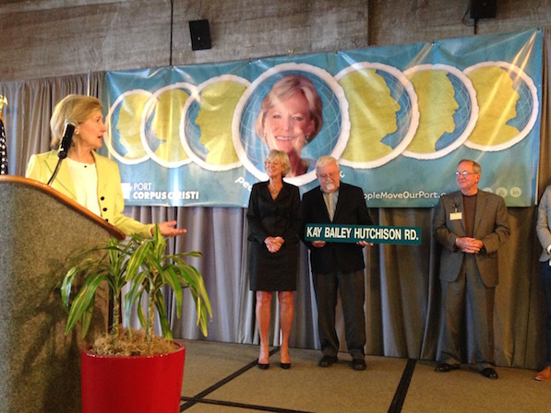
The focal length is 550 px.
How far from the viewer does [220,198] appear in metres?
5.04

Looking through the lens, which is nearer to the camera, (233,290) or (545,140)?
(545,140)

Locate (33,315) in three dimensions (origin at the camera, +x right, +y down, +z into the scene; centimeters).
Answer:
(-81, 37, 184)

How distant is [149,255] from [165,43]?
157 inches

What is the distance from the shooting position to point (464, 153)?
4.34 metres

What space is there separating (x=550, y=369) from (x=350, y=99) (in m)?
2.57

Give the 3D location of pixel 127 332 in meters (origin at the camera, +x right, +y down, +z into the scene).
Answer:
(-0.54, 0.46, 2.01)

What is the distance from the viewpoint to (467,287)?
3.99m

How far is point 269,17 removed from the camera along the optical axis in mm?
5141

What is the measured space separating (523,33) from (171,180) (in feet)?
10.7

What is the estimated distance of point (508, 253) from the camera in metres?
4.27

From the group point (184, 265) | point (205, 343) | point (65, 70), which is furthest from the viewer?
point (65, 70)

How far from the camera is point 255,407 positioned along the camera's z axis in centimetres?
302

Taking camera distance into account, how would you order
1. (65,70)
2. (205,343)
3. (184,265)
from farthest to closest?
(65,70) > (205,343) > (184,265)

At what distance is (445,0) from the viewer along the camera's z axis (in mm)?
4678

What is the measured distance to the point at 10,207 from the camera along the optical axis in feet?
5.88

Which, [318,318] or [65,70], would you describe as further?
[65,70]

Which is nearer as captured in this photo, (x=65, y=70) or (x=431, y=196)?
(x=431, y=196)

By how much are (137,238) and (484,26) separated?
12.2 ft

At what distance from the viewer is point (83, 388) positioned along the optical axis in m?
1.90

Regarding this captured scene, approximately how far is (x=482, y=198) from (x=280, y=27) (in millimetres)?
2439

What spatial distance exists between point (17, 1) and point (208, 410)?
17.1 feet

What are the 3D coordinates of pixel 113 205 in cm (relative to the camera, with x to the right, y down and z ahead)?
(-73, -1, 249)
